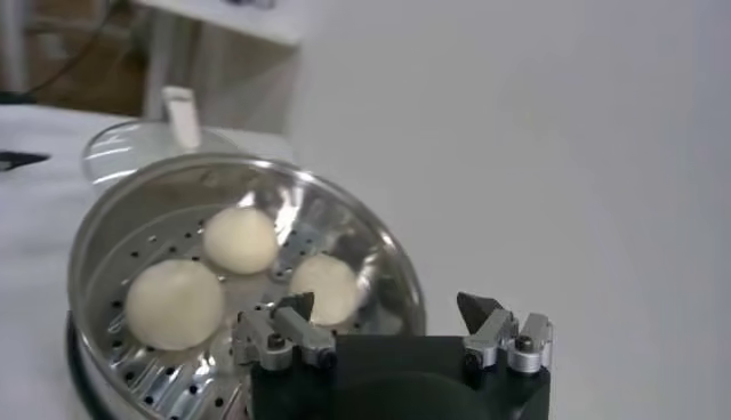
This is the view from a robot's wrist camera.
Taking depth into account, what's the distance between the spot at pixel (570, 341) and the spot at pixel (599, 171)? Answer: Just about 20 cm.
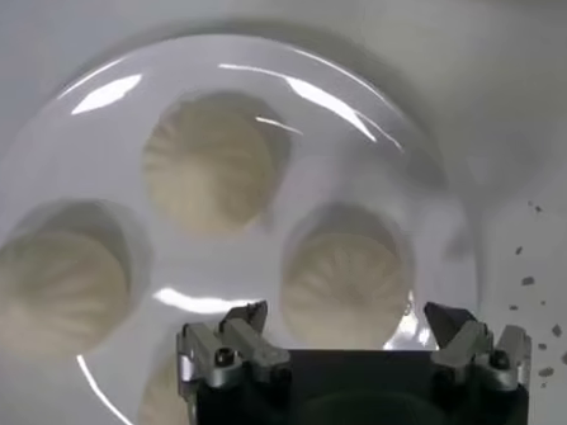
Taking depth into account, what's the distance between the spot at pixel (132, 88) and the spot at pixel (354, 161)? Answer: Just about 15 cm.
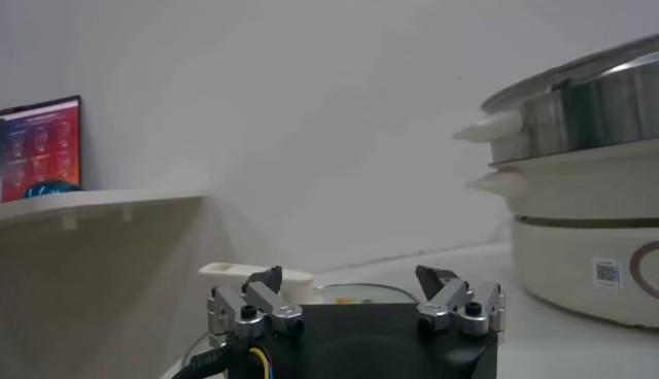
Taking depth into account, what's the distance between the spot at pixel (75, 56) and the spot at pixel (53, 159)? Answer: Just about 22 cm.
